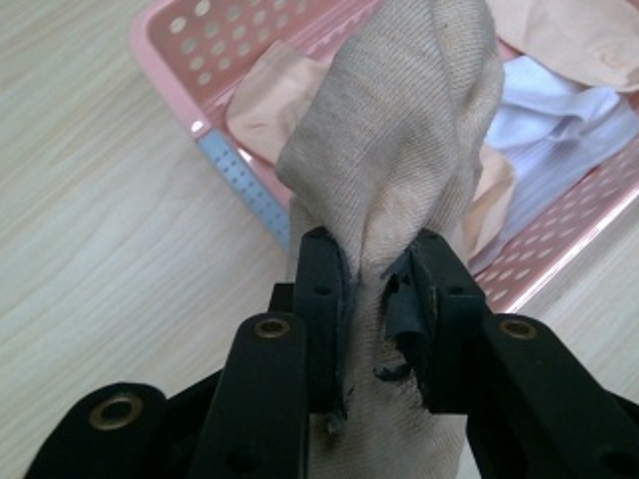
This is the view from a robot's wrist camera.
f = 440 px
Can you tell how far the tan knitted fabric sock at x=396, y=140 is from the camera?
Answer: 9.5 cm
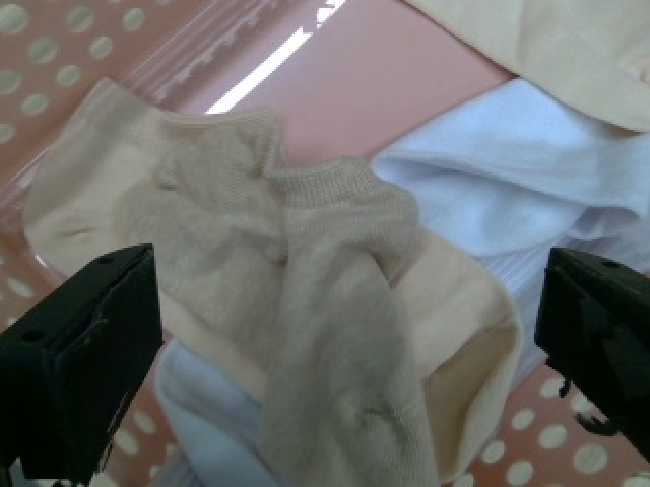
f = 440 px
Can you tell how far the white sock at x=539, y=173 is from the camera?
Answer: 15.2 cm
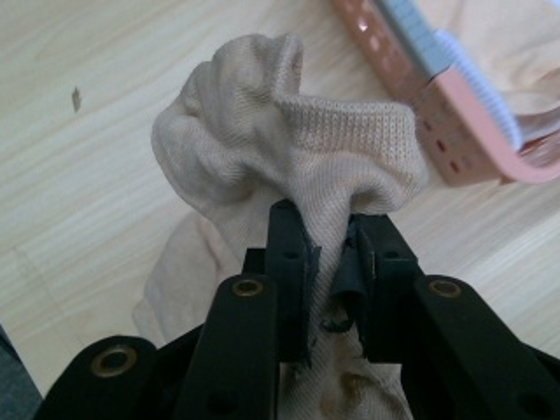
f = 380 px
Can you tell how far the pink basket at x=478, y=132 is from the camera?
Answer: 16.5 cm
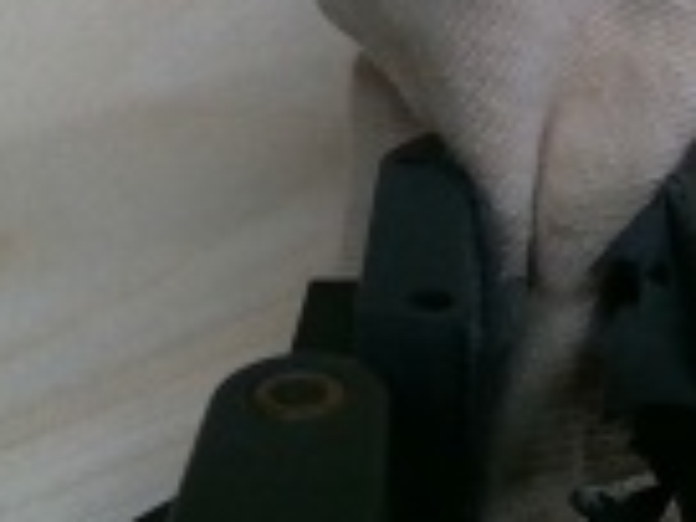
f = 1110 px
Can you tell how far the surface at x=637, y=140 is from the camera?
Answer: 9.3 cm
